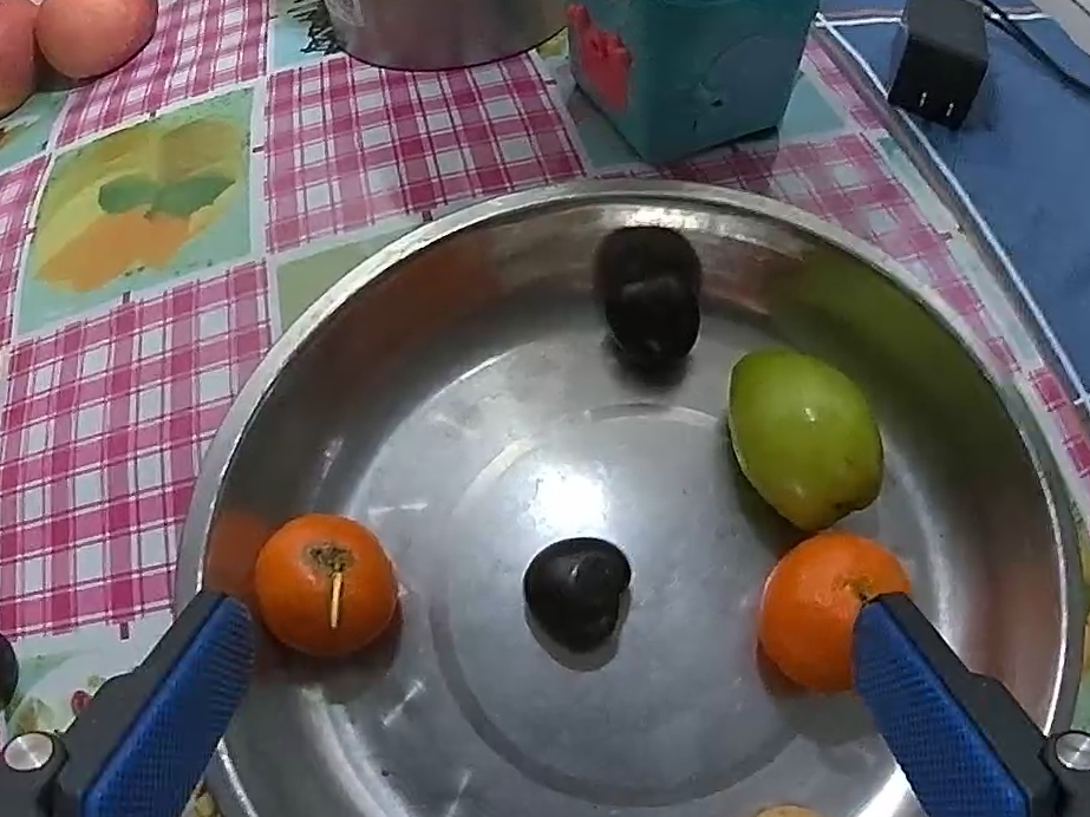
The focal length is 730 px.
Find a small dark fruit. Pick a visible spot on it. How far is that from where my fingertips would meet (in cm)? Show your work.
Where the fingertips would meet: at (553, 593), depth ~ 12.9 cm
Small dark fruit: at (645, 266), depth ~ 21.6 cm
Forward = object depth - fingertip depth = 21.6 - 12.9 = 8.7 cm
Right of the fingertips ~ 2.9 cm
Down from the fingertips ~ -7.5 cm
Straight-line distance = sqrt(forward**2 + right**2 + down**2) = sqrt(8.7**2 + 2.9**2 + (-7.5)**2) = 11.8 cm
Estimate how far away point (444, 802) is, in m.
0.16
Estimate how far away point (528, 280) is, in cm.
22.1
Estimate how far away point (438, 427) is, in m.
0.21
